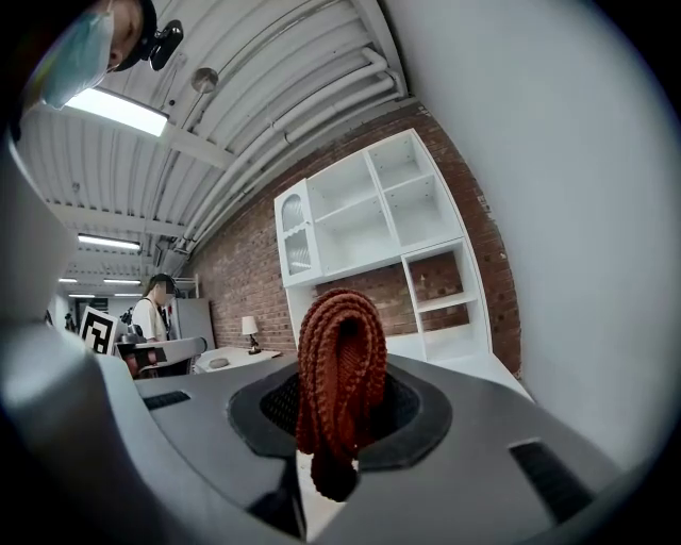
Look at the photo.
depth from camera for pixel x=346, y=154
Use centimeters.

121.7

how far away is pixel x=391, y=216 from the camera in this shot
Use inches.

28.2

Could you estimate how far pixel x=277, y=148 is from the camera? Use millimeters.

1204

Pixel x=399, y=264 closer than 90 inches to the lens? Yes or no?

yes

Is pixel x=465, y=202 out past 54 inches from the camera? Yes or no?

no

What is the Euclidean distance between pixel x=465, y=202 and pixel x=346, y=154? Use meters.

1.015

